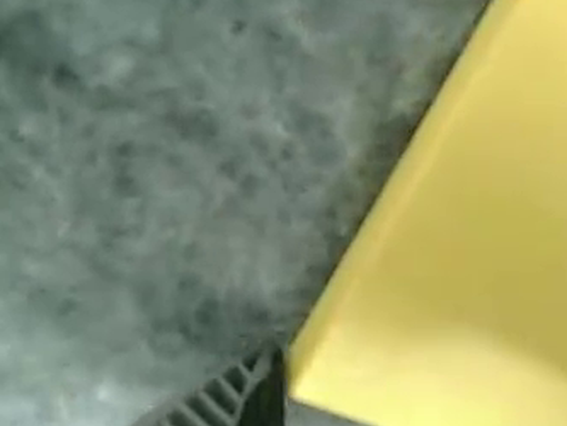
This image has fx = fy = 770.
- How far off is the spot at 225,401 from the yellow triangle at 492,249 (mm)?
- ~43 mm
- Compute the depth of the spot at 351,293 in camera coordinates. I need it in mm.
- ~115 mm
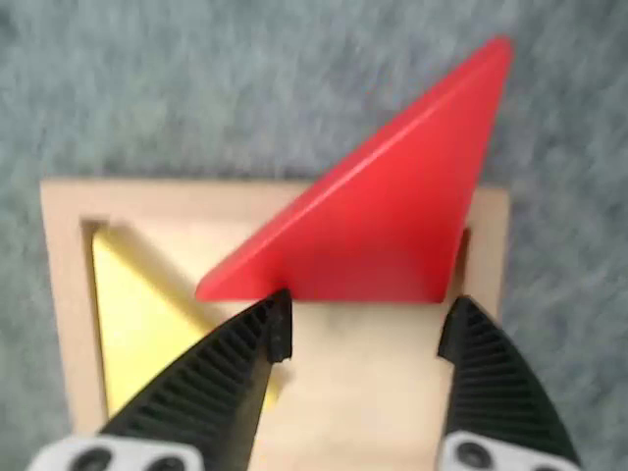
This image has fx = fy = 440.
- How far off is the red triangle at 383,226 from the spot at 362,446 (mm)?
- ~77 mm
- Compute the depth of the spot at 498,247 in camera coordinates. I need it in mm.
- ~121 mm
